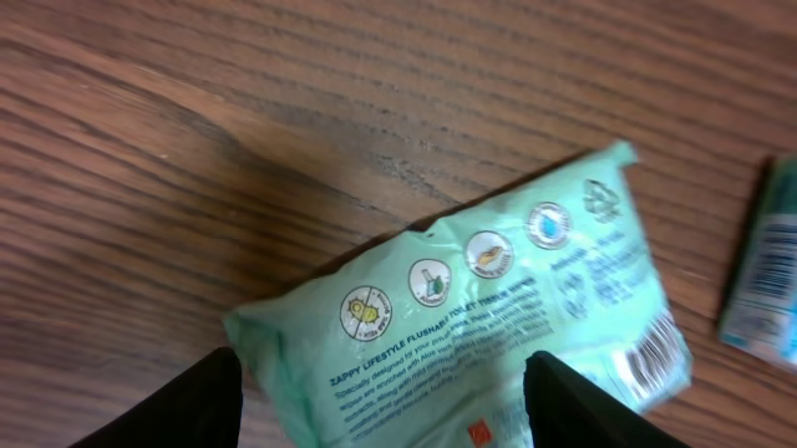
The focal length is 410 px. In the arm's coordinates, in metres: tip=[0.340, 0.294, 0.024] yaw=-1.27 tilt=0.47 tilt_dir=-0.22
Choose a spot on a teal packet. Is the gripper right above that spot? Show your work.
Teal packet: at (386, 352)
Where the gripper would land: (386, 358)
Gap right in the image ~ -0.001 m
Gap up in the image ~ 0.001 m
Image right, in the arm's axes = (cos(yaw), sin(yaw)) = (cos(-1.27), sin(-1.27)) = (0.296, -0.955)
Image up, in the arm's axes = (-sin(yaw), cos(yaw)) = (0.955, 0.296)
Move = gap right * image right + gap up * image up = -0.001 * (0.296, -0.955) + 0.001 * (0.955, 0.296) = (0.001, 0.001) m
New position = tip + move = (0.340, 0.294) + (0.001, 0.001) = (0.341, 0.295) m
Length of the move = sqrt(0.001**2 + 0.001**2) = 0.001 m
Lined up (within 0.02 m)? 0.001 < 0.02, so yes
